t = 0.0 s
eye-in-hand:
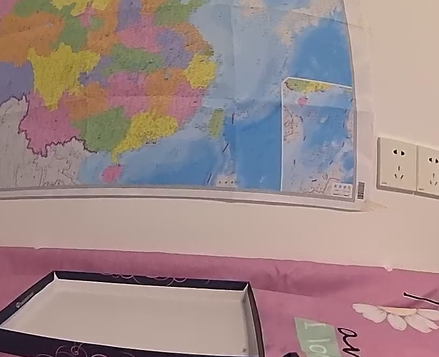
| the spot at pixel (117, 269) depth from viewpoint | 51.7cm. |
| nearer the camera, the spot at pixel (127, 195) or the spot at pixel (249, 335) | The spot at pixel (249, 335). |
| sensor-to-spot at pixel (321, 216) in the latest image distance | 54.8cm. |
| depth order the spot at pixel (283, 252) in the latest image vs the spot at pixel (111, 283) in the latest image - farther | The spot at pixel (283, 252) in the latest image. |
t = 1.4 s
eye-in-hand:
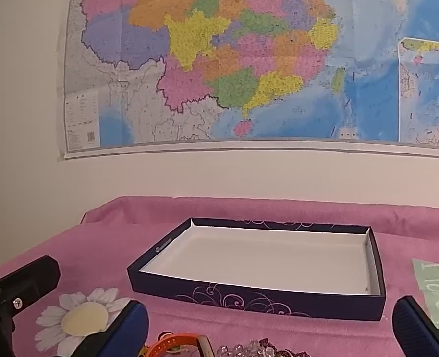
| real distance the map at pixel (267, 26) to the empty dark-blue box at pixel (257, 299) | 45.5cm. |
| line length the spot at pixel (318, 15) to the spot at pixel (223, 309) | 49.4cm. |
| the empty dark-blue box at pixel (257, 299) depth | 29.1cm. |
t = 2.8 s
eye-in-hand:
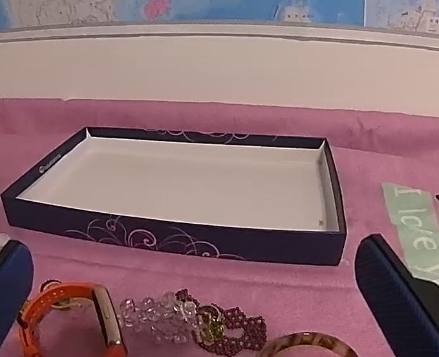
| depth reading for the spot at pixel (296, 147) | 45.9cm. |
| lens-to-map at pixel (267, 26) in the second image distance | 49.8cm. |
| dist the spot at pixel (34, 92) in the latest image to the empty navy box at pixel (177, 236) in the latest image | 43.2cm. |
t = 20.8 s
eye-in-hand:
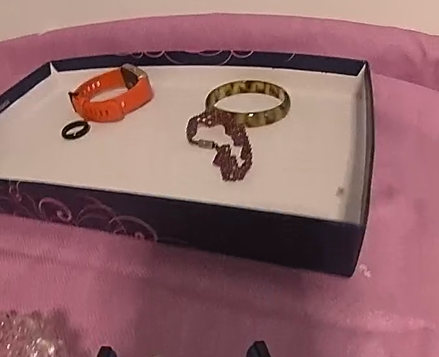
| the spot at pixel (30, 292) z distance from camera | 17.7cm. |
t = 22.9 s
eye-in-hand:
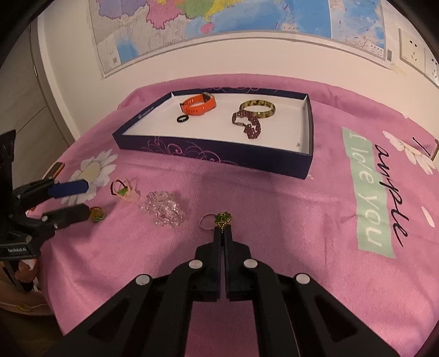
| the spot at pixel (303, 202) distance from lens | 14.2cm. |
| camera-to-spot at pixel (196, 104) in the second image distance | 58.2cm. |
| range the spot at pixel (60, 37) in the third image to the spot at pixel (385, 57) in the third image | 47.6cm. |
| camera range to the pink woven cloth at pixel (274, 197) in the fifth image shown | 15.0cm. |
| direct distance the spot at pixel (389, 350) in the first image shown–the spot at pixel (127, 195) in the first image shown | 46.6cm. |
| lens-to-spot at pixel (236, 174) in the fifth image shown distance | 17.6cm. |
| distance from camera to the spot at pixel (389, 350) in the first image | 33.1cm. |
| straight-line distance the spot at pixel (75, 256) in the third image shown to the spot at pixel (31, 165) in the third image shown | 20.7cm. |
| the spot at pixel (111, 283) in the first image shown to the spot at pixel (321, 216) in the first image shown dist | 36.3cm. |
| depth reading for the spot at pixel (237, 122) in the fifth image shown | 23.9cm. |
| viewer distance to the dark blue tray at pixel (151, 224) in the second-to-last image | 19.0cm. |
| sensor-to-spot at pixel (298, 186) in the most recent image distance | 15.5cm. |
